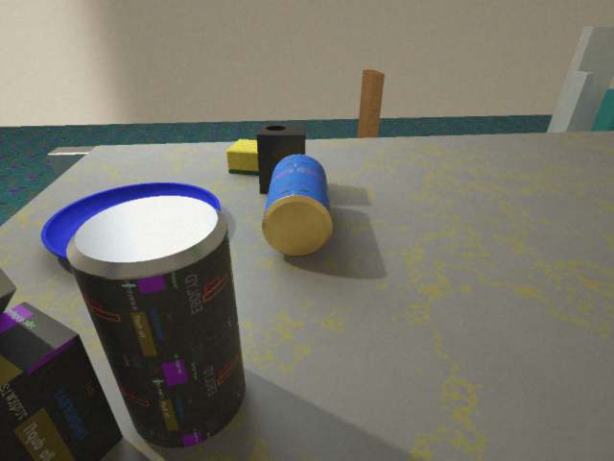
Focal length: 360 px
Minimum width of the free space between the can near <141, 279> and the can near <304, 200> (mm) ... 119 mm
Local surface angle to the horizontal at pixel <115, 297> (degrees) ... 90 deg
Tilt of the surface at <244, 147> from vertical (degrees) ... 88 deg
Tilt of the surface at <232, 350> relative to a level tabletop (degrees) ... 90 deg
